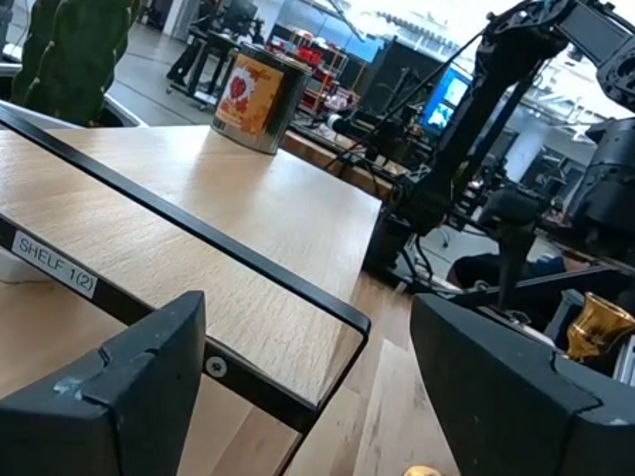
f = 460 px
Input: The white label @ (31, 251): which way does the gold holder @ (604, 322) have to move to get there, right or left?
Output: left
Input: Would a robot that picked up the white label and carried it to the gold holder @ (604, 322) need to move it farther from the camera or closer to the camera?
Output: farther
